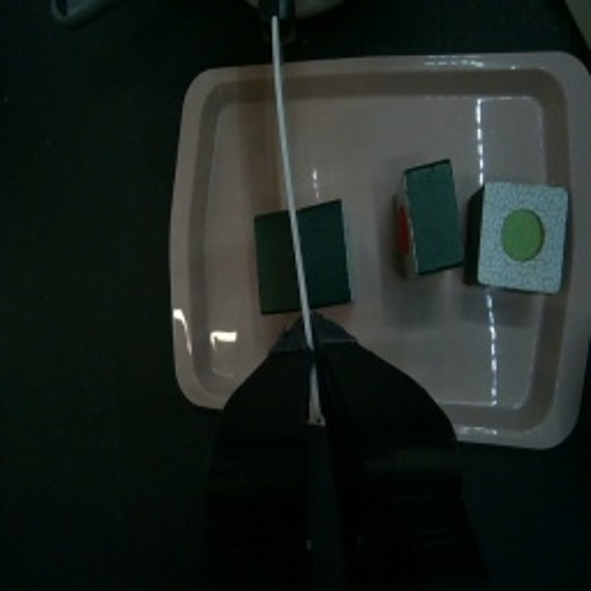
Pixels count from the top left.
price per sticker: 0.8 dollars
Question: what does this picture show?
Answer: a dark gripper reaching over a pale pinkish tray with three blocks in it.

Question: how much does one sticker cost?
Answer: 0.8 dollars

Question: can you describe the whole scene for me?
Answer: a pale pinkish tray with rounded corners sits on a dark surface, holding three blocks with dark green or patterned faces. a black gripper comes in from the bottom, and a thin white cord-like strip runs down over the tray. the lighting is quite dim.

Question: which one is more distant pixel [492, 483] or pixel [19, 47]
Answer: pixel [19, 47]

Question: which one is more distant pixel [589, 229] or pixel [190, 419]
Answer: pixel [190, 419]

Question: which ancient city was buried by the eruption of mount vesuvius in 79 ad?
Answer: pompeii

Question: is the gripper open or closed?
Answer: it looks closed

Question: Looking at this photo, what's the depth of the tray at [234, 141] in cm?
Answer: approx. 23.4 cm

